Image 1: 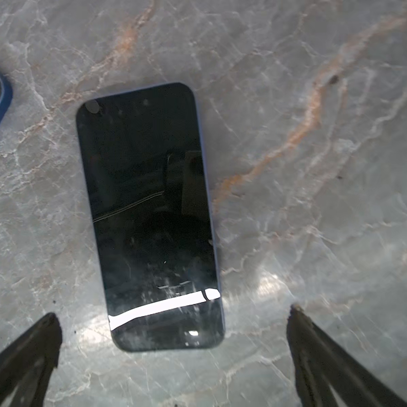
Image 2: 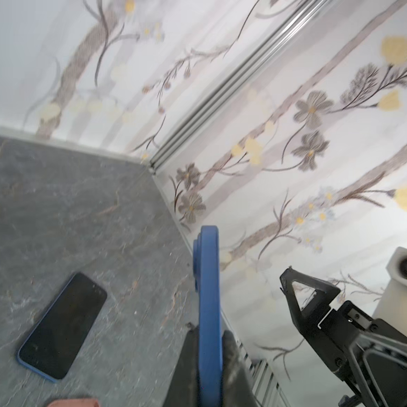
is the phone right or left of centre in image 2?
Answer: Left.
